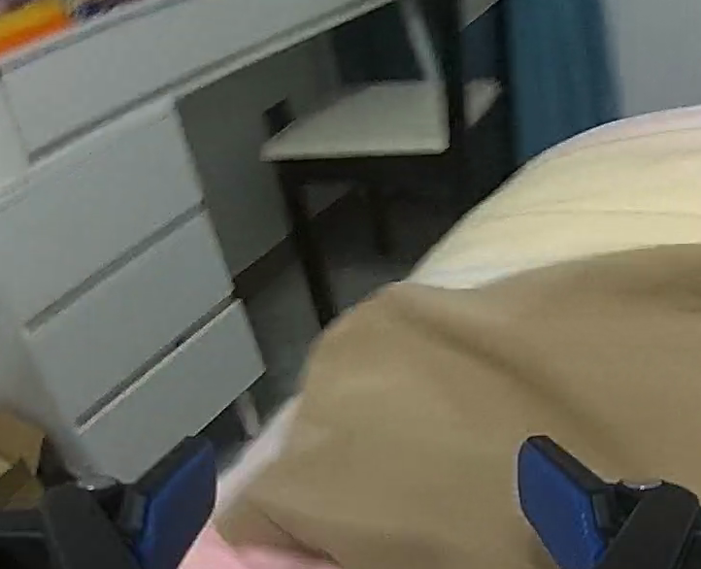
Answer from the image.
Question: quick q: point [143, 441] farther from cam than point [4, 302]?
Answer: yes

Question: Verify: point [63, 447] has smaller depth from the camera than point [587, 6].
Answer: yes

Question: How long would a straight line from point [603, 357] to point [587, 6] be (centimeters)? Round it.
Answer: 144 cm

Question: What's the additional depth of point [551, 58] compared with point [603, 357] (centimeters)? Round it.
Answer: 130 cm

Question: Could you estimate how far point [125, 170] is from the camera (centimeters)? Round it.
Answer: 99 cm

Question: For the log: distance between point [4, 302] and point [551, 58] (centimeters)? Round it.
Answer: 123 cm

